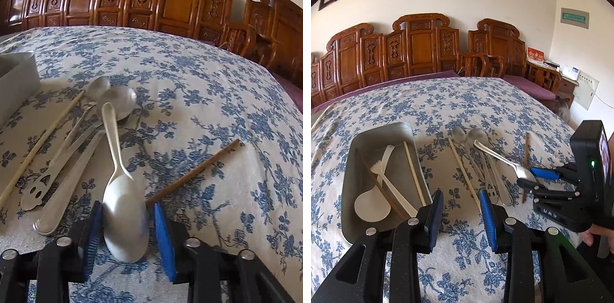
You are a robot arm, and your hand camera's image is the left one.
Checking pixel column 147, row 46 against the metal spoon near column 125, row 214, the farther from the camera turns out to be pixel column 147, row 46.
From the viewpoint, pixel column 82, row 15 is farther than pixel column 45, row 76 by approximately 77.7 cm.
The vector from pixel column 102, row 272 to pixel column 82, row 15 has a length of 151.1 cm.
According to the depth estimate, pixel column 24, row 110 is 18.7 cm from the camera.
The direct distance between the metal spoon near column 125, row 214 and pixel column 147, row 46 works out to 42.5 cm.
